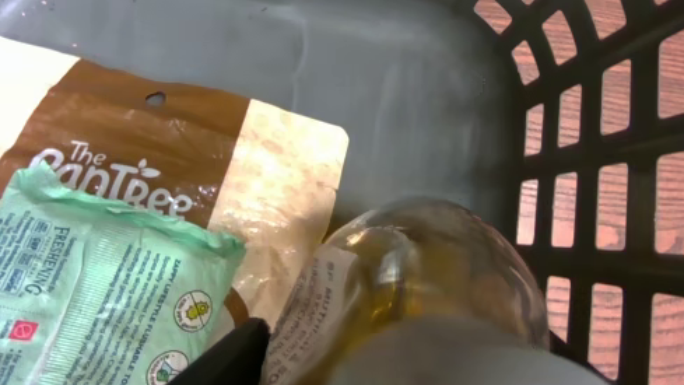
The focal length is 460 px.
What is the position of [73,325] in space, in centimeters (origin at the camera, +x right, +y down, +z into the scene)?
(-7.9, 3.9, 14.2)

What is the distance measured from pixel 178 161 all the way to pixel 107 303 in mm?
55

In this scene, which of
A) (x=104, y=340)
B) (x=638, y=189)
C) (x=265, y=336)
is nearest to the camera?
(x=265, y=336)

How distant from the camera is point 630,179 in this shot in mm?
126

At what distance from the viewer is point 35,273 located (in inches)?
5.54

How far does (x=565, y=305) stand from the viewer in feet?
0.483

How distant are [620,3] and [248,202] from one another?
146mm

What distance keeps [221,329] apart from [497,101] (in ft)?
0.487

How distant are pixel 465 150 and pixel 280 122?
0.273 ft

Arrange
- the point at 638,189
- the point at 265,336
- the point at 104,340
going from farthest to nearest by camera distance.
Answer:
the point at 104,340, the point at 638,189, the point at 265,336

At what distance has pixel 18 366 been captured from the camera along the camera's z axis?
136 millimetres

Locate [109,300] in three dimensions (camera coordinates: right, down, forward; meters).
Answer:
(-0.071, 0.033, 0.146)

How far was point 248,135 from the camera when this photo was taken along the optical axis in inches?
7.36

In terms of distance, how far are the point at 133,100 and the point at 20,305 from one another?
0.083 metres

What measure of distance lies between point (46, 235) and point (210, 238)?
0.047 meters

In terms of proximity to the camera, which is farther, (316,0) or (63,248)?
(316,0)

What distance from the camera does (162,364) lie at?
14.5cm

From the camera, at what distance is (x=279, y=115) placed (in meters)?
0.195

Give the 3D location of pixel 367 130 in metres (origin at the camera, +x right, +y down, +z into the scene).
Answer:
(0.012, -0.027, 0.202)

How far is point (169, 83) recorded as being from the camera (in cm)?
19.3

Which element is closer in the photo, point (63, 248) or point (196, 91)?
point (63, 248)

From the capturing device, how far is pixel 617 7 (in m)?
0.136
